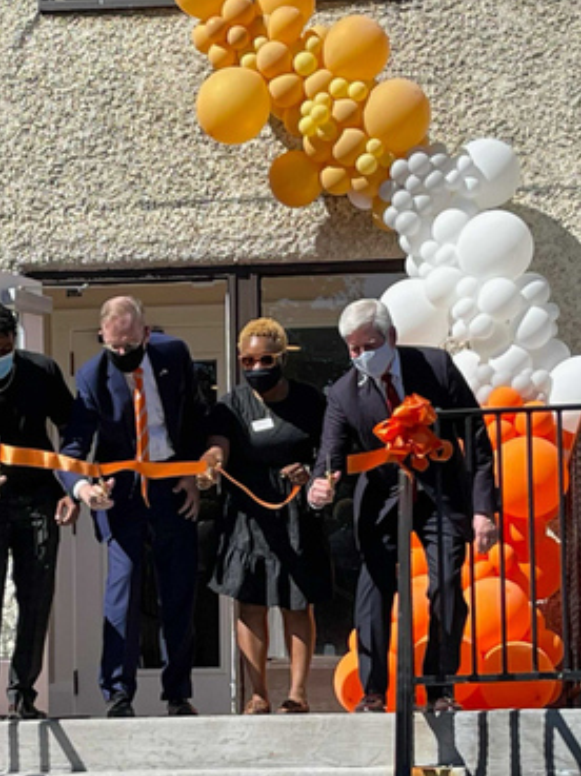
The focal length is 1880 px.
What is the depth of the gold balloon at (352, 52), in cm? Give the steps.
Opposite edges: (322, 48), (389, 48)
Real size ≈ 30.9 cm
Size in the image = 389 − 322 = 67 px
Depth = focal length × real size / size in the image = 1880 × 30.9 / 67 = 867.0 cm
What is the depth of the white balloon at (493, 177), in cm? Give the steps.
Opposite edges: (484, 137), (497, 208)
Real size ≈ 33.1 cm
Size in the image = √((497 − 484)² + (208 − 137)²) = 72 px
Depth = focal length × real size / size in the image = 1880 × 33.1 / 72 = 864.3 cm
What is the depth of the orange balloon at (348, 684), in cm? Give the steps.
Opposite edges: (343, 654), (351, 712)
Real size ≈ 23.9 cm
Size in the image = √((351 − 343)² + (712 − 654)²) = 59 px
Depth = focal length × real size / size in the image = 1880 × 23.9 / 59 = 761.6 cm
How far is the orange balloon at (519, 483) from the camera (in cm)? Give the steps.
Opposite edges: (524, 436), (524, 518)
Real size ≈ 34.1 cm
Size in the image = 518 − 436 = 82 px
Depth = focal length × real size / size in the image = 1880 × 34.1 / 82 = 781.8 cm
